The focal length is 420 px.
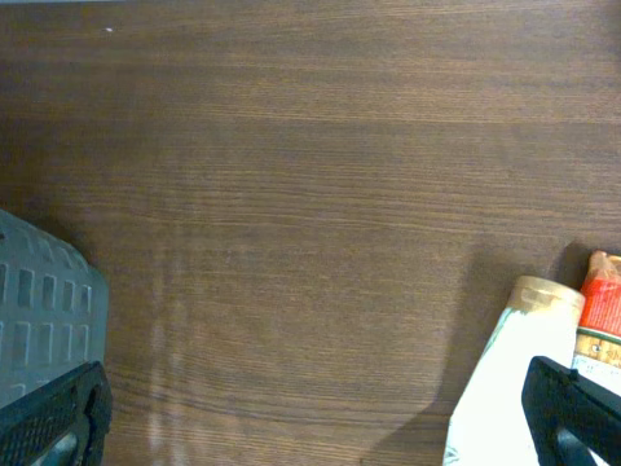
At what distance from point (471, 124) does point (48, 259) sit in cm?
36.6

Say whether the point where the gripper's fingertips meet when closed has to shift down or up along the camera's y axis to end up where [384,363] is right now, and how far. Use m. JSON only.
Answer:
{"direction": "down", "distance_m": 0.073}

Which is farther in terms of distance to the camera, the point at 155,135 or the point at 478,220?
the point at 155,135

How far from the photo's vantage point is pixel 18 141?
1.484 ft

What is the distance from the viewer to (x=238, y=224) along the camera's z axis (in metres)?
0.394

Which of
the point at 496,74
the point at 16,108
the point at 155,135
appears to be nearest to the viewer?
the point at 496,74

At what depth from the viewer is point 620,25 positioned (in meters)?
0.390

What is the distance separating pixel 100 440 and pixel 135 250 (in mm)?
332

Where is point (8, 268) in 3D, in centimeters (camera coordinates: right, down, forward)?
(-18.3, 2.2, 25.7)

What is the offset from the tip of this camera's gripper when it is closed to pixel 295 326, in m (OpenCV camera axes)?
(-0.014, 0.047, 0.268)

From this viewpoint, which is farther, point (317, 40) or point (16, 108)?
point (16, 108)

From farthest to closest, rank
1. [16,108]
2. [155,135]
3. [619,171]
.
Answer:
1. [16,108]
2. [155,135]
3. [619,171]

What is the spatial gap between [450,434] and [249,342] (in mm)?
177

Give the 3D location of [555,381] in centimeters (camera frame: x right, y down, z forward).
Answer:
(4.9, 3.0, 8.2)

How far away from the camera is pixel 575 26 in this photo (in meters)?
0.396

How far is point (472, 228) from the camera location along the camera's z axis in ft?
1.190

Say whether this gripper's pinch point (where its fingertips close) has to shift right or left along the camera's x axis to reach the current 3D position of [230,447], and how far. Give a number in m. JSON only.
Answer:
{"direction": "left", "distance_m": 0.066}

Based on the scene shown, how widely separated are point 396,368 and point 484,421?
0.245 feet

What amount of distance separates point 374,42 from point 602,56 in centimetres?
21.4

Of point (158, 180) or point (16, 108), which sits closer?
point (158, 180)

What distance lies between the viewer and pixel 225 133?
42.0cm

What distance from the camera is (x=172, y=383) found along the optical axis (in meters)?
0.365

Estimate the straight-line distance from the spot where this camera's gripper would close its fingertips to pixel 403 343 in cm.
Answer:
27.0

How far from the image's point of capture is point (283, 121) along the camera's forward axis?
0.415 m

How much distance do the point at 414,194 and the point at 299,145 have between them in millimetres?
119

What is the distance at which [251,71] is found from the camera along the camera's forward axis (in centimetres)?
43.4

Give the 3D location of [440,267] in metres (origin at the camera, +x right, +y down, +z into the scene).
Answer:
(0.112, 0.029, 0.359)
